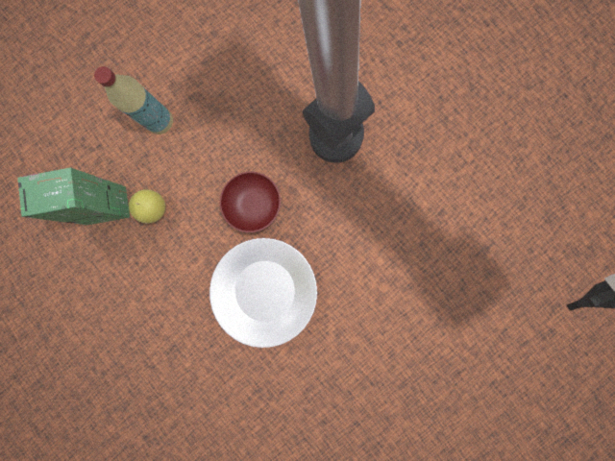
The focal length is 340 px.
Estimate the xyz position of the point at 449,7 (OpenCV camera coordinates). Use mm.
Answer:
(316, -498, 765)

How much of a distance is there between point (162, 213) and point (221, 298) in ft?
0.723

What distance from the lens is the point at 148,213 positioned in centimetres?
70.6

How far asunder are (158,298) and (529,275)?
31.22 inches

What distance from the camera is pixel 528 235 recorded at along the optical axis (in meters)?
0.719

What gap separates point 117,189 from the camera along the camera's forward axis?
0.738 meters

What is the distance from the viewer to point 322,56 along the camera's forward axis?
0.423 metres

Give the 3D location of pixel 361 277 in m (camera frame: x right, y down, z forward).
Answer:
(0.116, 0.099, 0.731)

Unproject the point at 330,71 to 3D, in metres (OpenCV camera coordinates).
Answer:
(0.030, -0.209, 0.450)

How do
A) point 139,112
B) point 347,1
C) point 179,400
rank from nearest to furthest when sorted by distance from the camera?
point 347,1
point 139,112
point 179,400

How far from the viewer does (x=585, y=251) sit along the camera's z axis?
2.333ft

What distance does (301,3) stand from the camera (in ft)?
1.179

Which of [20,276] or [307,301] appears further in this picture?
[20,276]

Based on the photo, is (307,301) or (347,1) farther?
(307,301)

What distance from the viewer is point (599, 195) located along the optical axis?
0.718m

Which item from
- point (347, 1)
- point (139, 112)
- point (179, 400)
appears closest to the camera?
point (347, 1)

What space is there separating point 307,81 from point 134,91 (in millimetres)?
358

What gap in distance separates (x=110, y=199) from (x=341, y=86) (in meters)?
0.524

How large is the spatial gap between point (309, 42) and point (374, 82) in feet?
1.280

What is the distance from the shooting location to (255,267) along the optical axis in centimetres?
74.1

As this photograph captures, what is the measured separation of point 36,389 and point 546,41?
134.9 cm

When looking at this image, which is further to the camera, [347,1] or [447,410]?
[447,410]

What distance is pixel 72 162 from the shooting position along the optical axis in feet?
2.574
